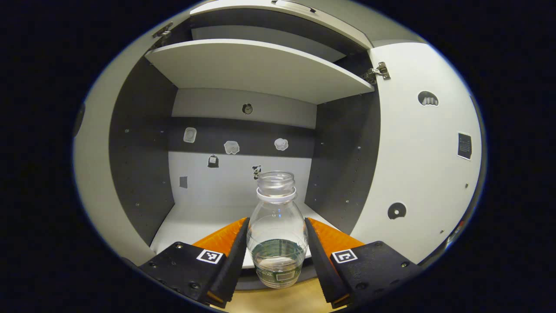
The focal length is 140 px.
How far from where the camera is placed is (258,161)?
0.422m

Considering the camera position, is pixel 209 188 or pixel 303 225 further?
pixel 209 188

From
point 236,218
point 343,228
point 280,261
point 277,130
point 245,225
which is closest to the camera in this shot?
point 280,261

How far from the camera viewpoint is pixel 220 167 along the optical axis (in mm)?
387

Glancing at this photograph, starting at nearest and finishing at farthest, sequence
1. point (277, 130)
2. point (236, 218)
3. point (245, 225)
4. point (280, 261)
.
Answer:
point (280, 261)
point (245, 225)
point (236, 218)
point (277, 130)

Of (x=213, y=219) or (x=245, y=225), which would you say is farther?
(x=213, y=219)

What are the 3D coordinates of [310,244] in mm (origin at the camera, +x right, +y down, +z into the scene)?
(31, 89, 102)

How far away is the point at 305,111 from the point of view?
0.444m

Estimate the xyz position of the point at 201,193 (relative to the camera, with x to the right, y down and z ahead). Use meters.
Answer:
(-0.238, 0.124, 0.381)

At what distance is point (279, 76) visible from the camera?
26.7 cm

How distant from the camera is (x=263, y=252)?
3.93 inches

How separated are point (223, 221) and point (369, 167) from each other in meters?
0.411

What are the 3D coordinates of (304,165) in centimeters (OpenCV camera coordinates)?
(9.6, 2.7, 47.8)

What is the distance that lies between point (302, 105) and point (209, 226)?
1.671 feet

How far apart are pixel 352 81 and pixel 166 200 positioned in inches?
23.46

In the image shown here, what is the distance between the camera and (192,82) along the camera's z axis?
27.2cm

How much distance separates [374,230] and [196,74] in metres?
0.555

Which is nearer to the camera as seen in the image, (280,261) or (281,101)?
(280,261)

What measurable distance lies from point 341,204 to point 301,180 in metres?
0.185

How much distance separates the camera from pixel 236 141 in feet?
1.280

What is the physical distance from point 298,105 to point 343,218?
1.357ft

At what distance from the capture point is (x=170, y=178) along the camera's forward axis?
1.110 ft

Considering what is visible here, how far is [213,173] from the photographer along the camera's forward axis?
383 mm
